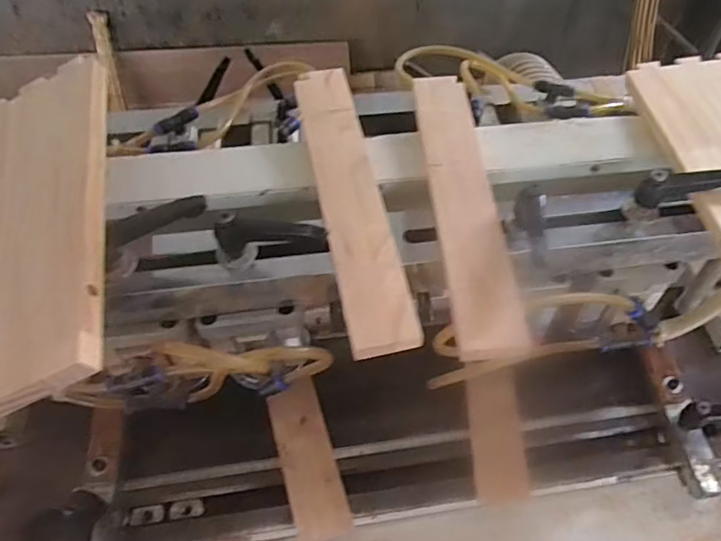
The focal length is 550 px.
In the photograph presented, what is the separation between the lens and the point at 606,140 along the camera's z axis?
47.8cm

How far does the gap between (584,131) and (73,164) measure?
0.415 metres

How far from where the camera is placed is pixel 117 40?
1.654 meters

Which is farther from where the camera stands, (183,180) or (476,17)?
(476,17)

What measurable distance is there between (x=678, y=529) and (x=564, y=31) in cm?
173.8

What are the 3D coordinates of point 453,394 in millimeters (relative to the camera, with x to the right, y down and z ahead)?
(99, 128, 558)

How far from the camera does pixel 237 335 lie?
0.455 metres

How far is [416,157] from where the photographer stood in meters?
0.489

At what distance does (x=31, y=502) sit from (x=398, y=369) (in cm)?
34.4

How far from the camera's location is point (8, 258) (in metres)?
0.380

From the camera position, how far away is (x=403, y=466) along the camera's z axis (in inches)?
20.06

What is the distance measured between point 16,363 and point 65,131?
0.622 feet

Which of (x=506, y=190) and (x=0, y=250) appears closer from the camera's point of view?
(x=0, y=250)

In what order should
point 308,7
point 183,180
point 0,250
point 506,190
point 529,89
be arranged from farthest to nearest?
point 308,7, point 529,89, point 183,180, point 506,190, point 0,250

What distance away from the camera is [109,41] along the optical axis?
1630mm

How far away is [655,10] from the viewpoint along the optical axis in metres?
1.503

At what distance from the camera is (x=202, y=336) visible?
0.450 m

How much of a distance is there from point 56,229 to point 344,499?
0.308m

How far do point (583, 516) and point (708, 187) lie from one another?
12.15 inches

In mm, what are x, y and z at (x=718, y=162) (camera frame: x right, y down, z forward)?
(293, -88, 427)

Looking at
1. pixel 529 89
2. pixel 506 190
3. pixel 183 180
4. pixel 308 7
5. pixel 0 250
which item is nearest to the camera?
pixel 0 250

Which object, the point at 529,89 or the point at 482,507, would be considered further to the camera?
the point at 529,89

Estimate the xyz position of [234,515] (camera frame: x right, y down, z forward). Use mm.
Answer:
(-109, 220, 502)
